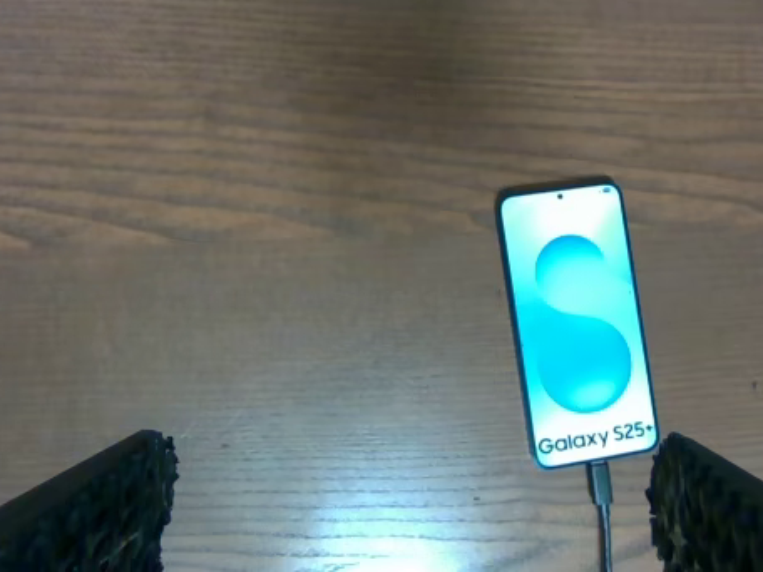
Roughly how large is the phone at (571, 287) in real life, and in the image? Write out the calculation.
Actual size ≈ 16.0 cm
Endpoints: (556, 182), (597, 458)
Size in pixels = √((597 - 556)² + (458 - 182)²) = 279 px
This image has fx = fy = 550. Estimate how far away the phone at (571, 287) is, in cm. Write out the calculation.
Depth = focal length × actual size / size in pixels = 550 × 16.0 / 279 = 31.5 cm
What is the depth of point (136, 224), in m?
0.30
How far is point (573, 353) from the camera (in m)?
0.31
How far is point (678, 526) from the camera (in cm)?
8.8
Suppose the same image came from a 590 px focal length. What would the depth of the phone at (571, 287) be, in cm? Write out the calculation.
Depth = focal length × actual size / size in pixels = 590 × 16.0 / 279 = 33.8 cm
